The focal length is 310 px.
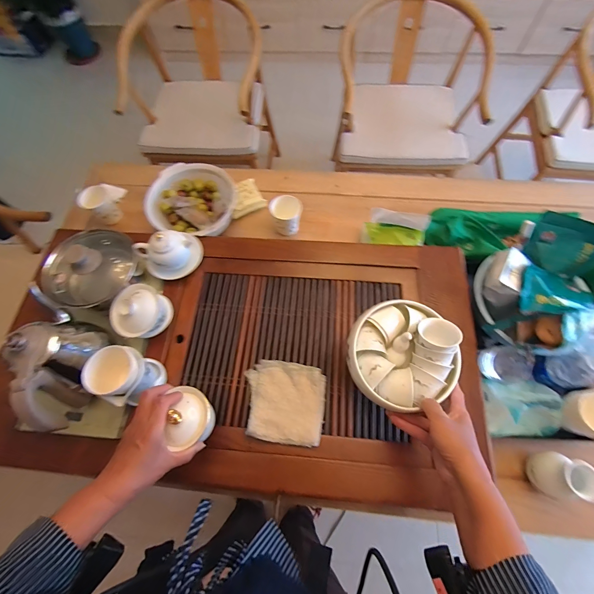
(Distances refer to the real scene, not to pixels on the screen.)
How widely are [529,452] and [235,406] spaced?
54.0 cm

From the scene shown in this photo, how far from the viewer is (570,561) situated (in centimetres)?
127.3

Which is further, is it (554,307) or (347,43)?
(347,43)

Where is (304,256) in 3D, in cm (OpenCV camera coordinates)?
(1.7, -9.1, 68.7)

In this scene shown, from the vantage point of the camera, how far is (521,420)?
1.764ft

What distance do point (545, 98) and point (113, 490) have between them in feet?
6.177

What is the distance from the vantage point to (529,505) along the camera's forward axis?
55.8cm

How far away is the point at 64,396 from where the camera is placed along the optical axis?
0.501 m

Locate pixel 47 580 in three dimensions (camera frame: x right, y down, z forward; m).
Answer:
(-0.251, 0.285, 0.310)

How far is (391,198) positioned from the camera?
83.7cm

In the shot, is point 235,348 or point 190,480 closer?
point 190,480

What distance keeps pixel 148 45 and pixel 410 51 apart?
109.4cm

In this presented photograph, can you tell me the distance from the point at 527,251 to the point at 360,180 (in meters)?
0.444

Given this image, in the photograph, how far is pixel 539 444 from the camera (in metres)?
0.569

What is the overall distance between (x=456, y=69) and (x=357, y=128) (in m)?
0.489

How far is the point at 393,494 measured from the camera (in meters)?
0.488

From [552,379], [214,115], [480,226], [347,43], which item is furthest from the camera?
[214,115]

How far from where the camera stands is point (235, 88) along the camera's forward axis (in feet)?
4.026

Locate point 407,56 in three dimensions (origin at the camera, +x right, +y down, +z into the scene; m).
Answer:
(0.474, -1.029, 1.319)

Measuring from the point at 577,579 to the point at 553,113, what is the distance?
188.2cm

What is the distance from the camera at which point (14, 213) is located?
92.6 cm

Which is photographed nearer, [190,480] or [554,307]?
[190,480]

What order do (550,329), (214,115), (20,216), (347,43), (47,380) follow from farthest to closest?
(214,115)
(347,43)
(20,216)
(550,329)
(47,380)
